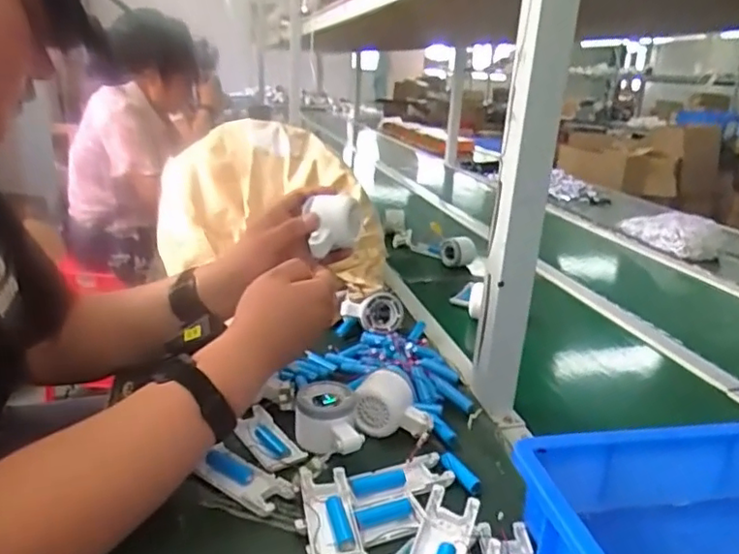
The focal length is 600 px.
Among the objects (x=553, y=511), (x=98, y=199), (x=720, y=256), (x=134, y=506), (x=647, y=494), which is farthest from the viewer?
(x=98, y=199)

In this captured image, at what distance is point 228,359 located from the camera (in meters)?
0.536

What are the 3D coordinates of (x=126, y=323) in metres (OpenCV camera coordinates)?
(-0.281, 0.054, 0.699)

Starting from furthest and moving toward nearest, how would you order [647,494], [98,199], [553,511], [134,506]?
[98,199]
[647,494]
[134,506]
[553,511]

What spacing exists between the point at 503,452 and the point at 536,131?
0.316 meters

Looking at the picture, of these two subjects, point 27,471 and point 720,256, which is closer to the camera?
point 27,471

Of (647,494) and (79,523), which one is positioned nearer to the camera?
(79,523)

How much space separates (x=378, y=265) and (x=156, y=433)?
49.1 cm

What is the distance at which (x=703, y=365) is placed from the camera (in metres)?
0.779

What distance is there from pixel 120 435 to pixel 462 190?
1.836 m

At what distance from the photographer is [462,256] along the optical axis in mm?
1152

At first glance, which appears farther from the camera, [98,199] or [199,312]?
[98,199]

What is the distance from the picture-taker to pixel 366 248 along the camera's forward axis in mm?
884

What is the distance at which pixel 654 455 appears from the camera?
20.02 inches

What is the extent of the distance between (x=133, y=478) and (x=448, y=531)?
24.7 centimetres

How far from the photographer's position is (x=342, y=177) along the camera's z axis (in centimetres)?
99.8

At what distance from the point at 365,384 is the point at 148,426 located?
0.217 meters

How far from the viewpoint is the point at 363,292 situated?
2.768 ft

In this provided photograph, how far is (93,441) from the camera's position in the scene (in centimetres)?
45.8

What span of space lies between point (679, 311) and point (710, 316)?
2.71 inches

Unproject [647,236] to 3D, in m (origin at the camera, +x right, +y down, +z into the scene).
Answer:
(0.647, -0.094, 1.368)

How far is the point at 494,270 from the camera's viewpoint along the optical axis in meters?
0.618

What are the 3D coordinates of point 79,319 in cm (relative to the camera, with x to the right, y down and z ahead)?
(-33.3, 4.8, 69.7)
